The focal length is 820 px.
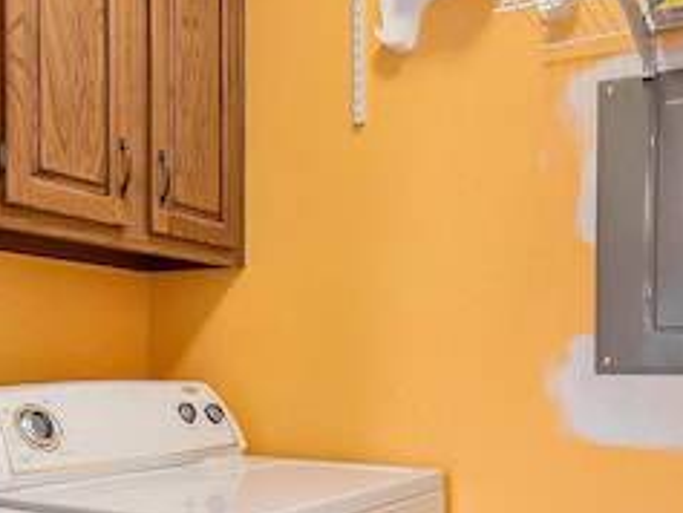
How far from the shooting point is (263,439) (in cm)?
209

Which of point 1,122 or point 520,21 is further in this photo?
point 520,21

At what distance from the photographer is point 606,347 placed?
172 cm

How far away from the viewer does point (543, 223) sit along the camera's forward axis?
1.83 meters

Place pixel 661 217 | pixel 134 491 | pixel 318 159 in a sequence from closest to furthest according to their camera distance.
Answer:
pixel 134 491
pixel 661 217
pixel 318 159

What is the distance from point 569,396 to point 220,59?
1.16 meters

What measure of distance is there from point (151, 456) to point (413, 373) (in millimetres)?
637

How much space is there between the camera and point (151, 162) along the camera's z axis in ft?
6.02

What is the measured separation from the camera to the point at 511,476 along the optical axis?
179 cm

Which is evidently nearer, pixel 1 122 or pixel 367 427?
pixel 1 122

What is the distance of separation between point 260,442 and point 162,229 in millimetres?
621

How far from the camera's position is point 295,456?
2030 mm

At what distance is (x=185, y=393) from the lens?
6.47 feet

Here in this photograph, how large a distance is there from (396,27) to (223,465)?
1084 mm

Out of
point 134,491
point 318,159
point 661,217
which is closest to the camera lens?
point 134,491

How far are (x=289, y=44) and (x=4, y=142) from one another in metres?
0.87

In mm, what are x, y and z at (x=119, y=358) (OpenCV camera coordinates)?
(-610, 285, 2189)

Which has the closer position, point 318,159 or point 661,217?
point 661,217

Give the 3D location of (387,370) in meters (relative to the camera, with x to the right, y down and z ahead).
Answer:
(0.11, 0.28, 1.95)

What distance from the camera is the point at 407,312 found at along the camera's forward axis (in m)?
1.95

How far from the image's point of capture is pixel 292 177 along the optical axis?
83.4 inches

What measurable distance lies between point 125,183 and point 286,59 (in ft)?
2.01

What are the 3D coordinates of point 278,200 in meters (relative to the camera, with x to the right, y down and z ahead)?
(-0.17, -0.13, 2.13)
